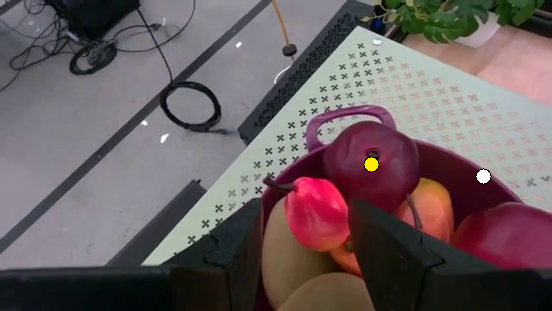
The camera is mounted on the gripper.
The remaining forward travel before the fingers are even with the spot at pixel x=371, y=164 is 1.3 centimeters.
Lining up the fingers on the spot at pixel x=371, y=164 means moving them 2.9 centimeters right and 1.3 centimeters up.
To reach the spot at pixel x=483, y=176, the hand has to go right.
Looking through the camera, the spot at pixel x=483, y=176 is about 14.1 centimeters away.
